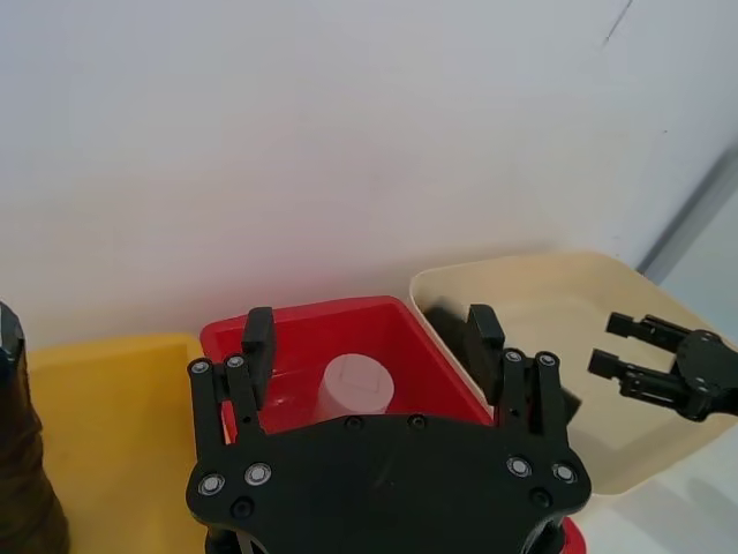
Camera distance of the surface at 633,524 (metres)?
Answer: Estimated at 0.410 m.
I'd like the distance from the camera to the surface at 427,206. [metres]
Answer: Looks like 0.448 m.
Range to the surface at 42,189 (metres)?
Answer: Roughly 0.252 m from the viewpoint.
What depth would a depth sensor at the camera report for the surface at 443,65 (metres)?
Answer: I'd estimate 0.354 m.
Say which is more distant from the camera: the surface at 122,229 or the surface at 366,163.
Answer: The surface at 366,163, I'd say.
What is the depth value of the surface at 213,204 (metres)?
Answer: It's roughly 0.316 m from the lens.
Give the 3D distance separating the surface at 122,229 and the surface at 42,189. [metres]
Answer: I get 0.049 m.
